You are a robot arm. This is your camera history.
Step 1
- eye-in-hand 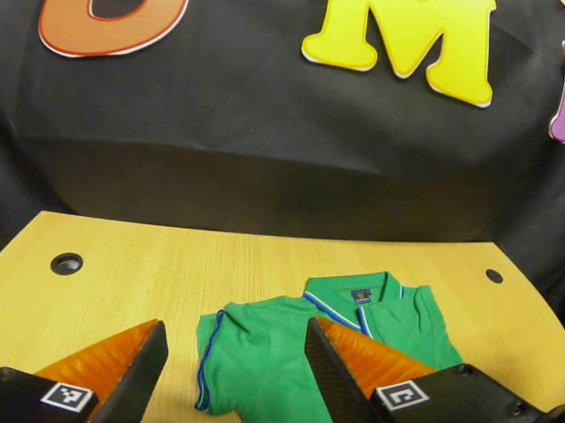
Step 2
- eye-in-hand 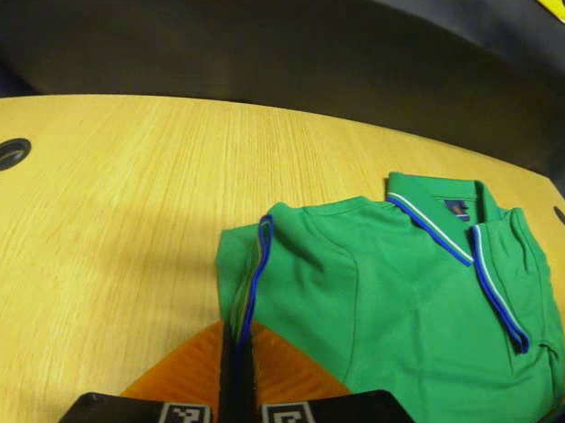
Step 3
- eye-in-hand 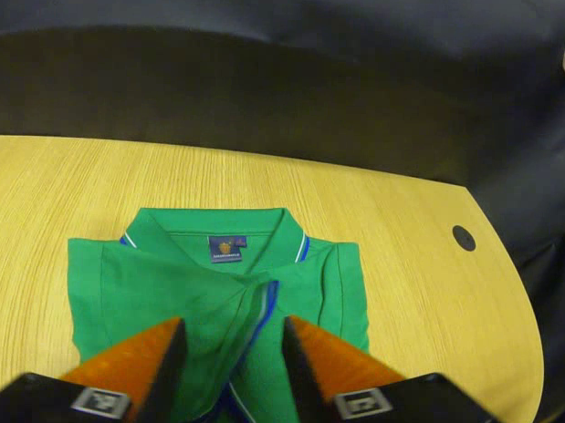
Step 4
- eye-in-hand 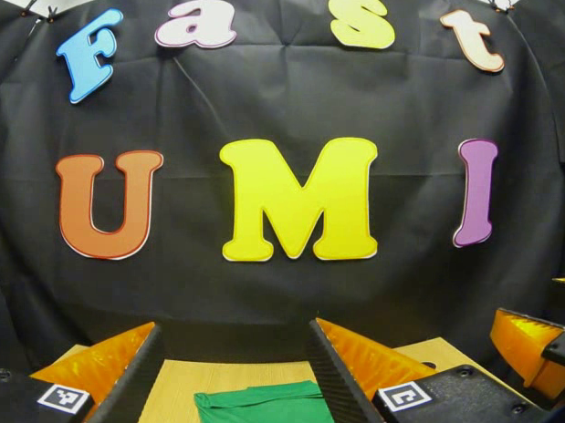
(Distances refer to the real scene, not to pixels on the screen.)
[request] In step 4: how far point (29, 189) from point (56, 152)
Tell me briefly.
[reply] The distance of point (29, 189) from point (56, 152) is about 127 millimeters.
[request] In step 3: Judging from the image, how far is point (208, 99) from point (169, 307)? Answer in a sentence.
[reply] In the real scene, point (208, 99) and point (169, 307) are separated by 219 millimeters, point to point.
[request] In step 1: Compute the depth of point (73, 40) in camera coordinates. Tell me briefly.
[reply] The depth at point (73, 40) is 279 millimeters.
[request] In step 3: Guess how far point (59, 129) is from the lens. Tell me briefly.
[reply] The depth of point (59, 129) is 241 millimeters.
